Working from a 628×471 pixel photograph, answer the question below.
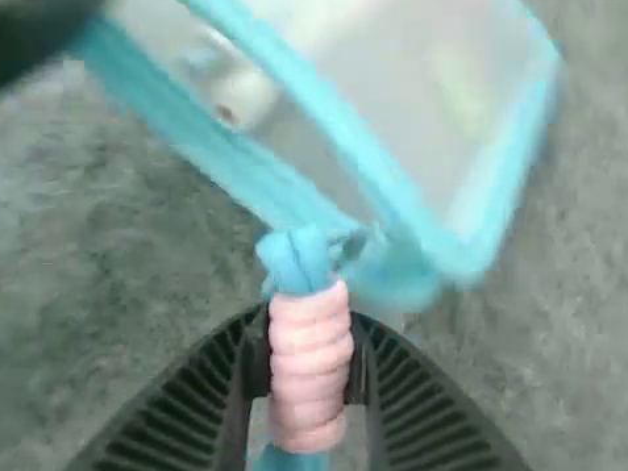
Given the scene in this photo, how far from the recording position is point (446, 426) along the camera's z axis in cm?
9.5

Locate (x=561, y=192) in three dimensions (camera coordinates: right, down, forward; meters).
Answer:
(0.118, -0.020, 0.277)

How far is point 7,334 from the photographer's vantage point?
22.3cm

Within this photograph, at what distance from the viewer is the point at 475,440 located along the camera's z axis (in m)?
0.091

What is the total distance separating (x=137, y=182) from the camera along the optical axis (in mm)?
245

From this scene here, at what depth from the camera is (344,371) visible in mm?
122

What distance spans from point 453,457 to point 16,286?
191 mm

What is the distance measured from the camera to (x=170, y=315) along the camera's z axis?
0.233 meters

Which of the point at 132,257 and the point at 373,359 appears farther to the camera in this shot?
the point at 132,257

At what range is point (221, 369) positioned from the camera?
0.370 ft

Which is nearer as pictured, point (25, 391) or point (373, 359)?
point (373, 359)

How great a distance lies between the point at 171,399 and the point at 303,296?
0.033m

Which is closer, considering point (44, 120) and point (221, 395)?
point (221, 395)

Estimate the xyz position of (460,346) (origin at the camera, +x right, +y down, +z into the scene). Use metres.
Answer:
(0.062, 0.047, 0.247)

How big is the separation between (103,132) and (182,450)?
0.186m

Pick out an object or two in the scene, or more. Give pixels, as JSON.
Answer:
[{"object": "pouch", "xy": [349, 30]}]

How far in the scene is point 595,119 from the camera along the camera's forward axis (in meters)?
0.292

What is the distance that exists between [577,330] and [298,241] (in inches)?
7.41
